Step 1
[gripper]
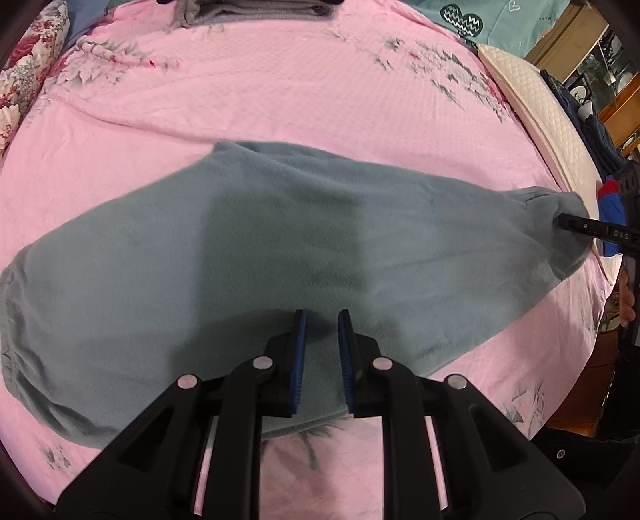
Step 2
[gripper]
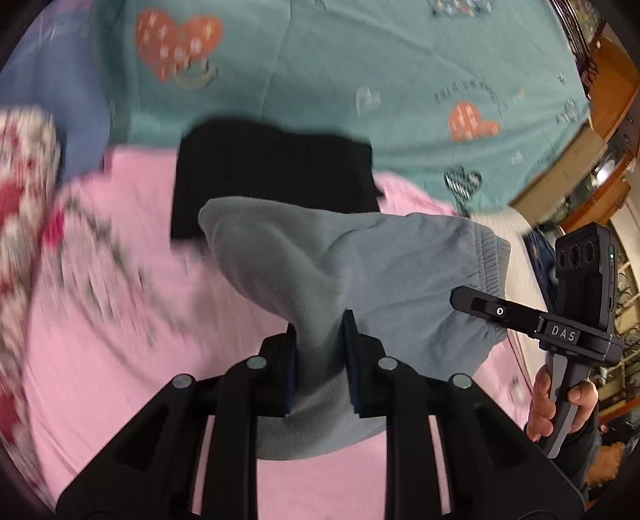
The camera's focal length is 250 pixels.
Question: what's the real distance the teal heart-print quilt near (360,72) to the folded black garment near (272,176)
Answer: 0.233 m

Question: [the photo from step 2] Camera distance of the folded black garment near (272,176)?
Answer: 0.274 m

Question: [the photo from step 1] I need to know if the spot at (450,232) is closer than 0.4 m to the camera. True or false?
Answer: true

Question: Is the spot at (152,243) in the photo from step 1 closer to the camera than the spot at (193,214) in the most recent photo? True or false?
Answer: true

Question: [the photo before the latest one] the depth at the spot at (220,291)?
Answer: 0.127 m

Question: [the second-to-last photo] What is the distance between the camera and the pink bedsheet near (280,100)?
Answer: 0.189 m

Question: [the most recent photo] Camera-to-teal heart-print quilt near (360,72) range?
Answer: 0.308 m

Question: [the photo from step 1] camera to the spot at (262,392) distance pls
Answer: 0.067 m

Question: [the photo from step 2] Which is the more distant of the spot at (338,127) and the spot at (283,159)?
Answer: the spot at (338,127)

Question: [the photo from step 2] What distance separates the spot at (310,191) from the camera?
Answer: 0.291 m

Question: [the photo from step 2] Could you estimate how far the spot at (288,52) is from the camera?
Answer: 0.262 m

